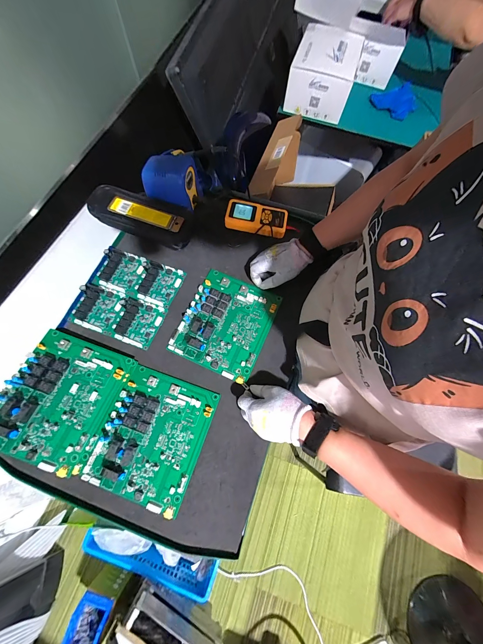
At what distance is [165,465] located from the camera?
16.57 inches

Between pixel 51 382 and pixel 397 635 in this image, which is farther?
pixel 397 635

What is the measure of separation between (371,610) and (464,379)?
1485mm

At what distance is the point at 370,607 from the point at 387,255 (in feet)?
5.021

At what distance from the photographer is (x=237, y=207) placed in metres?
0.575

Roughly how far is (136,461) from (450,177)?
21.25 inches

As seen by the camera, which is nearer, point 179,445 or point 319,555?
point 179,445

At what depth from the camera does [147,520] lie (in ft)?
1.291

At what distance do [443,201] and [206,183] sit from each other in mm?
622

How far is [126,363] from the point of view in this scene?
18.46 inches

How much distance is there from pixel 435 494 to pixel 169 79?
1115mm

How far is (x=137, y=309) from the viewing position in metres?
0.513

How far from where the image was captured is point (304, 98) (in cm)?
80.2

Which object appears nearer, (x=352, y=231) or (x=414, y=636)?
(x=352, y=231)

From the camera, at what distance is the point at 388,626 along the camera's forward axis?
1003mm

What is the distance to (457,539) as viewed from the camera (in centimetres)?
25.5

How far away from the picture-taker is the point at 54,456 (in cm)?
39.4

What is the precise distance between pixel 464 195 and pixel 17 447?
2.047 ft

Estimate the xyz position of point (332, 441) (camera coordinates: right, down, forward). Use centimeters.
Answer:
(12.7, 16.6, 34.4)

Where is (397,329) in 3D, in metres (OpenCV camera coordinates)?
(0.134, 0.007, 0.213)

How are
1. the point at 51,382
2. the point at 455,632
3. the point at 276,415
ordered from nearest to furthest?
the point at 276,415, the point at 51,382, the point at 455,632

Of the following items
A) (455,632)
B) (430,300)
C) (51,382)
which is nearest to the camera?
(430,300)

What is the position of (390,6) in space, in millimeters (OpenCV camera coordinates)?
(486, -1030, 810)
